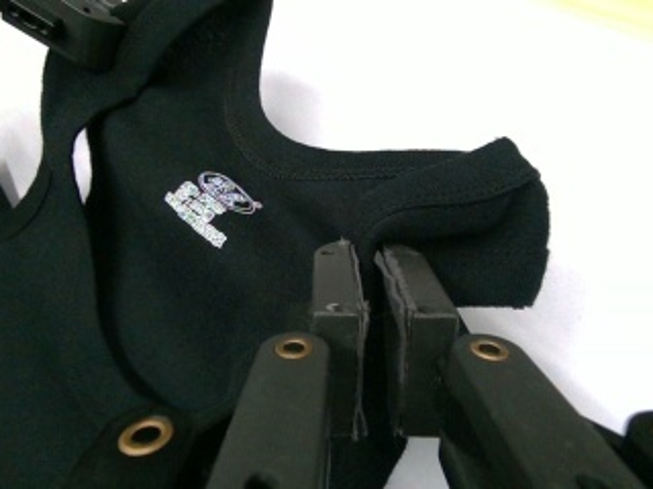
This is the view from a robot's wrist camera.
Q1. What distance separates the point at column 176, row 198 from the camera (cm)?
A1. 13.8cm

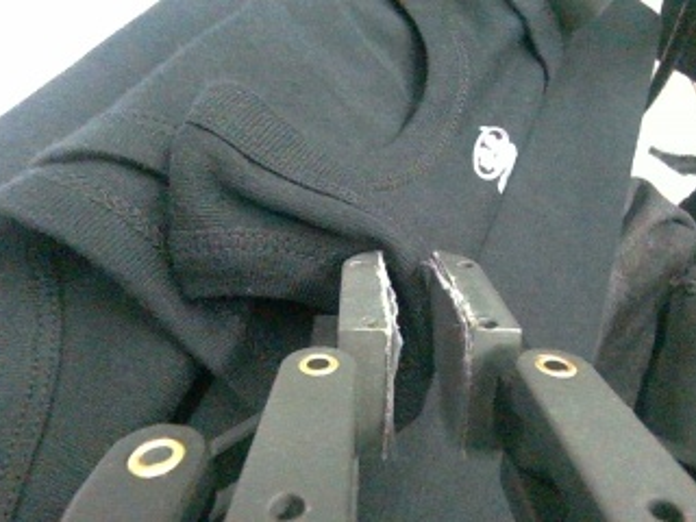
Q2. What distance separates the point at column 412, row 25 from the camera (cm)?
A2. 17.6cm

